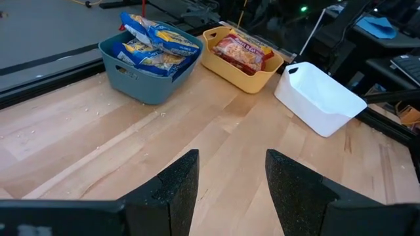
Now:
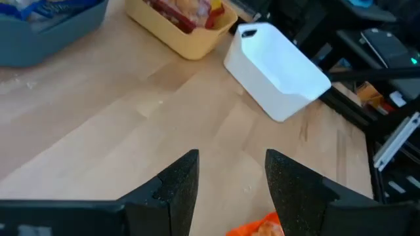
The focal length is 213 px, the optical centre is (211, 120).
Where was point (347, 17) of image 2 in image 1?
[374, 48]
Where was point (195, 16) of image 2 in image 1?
[253, 63]
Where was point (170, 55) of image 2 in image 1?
[235, 91]
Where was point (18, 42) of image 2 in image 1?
[163, 89]
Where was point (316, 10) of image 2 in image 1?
[344, 44]
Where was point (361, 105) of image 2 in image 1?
[401, 123]
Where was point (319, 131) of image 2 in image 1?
[361, 145]
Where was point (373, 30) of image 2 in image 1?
[402, 56]
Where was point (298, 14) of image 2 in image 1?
[330, 53]
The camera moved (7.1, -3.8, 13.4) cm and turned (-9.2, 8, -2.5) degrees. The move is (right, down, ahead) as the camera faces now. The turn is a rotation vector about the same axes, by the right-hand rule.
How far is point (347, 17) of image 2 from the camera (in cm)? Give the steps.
Match in image 1: (374, 48)
Lens distortion: small
Without the rotation = (374, 48) rotated by (9.2, -8, 2.5) degrees = (343, 23)
Disparity in y = 23 - 17 = 6 px, too small to triangulate
Depth by eye ≈ 79.6 cm
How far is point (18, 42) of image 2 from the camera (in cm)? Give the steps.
Match in image 1: (163, 89)
Lens distortion: small
Without the rotation = (163, 89) rotated by (9.2, -8, 2.5) degrees = (130, 48)
Disparity in x = 130 - 18 = 112 px
Pixels from centre = 130 - 211 = -81 px
Depth = (focal length × move right - pixels from centre × move ahead) / disparity = (213 × 7.1 - (-81) × 13.4) / 112 = (1512.3 - (-1085.4)) / 112 = 2597.7 / 112 = 23.2 cm
